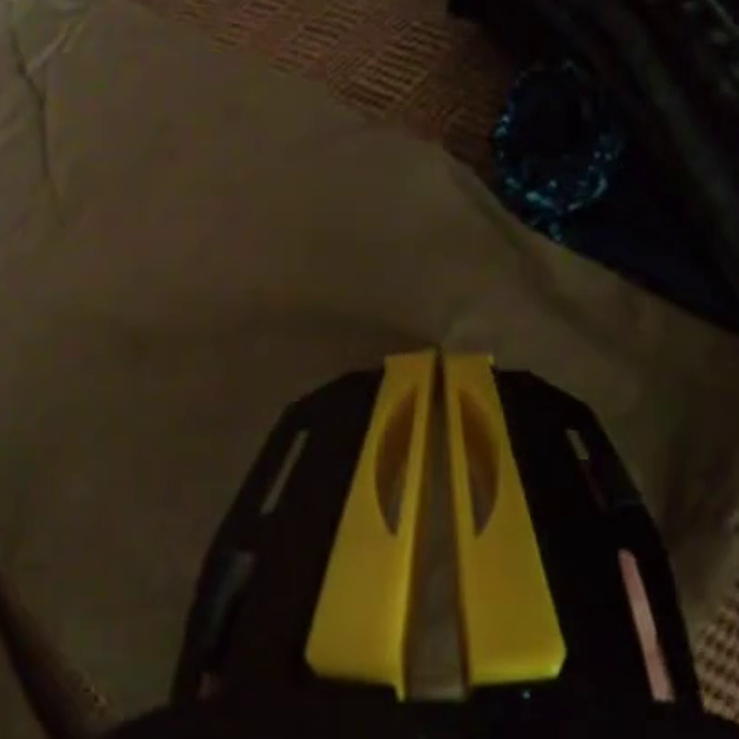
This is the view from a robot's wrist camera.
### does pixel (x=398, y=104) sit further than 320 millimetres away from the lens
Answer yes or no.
No.

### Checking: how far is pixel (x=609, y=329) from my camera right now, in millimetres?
That's 189 millimetres.

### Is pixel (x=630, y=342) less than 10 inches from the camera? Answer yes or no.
Yes.

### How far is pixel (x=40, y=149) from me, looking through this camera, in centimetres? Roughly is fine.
The camera is 32 centimetres from pixel (x=40, y=149).

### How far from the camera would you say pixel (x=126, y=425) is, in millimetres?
Close to 232 millimetres.

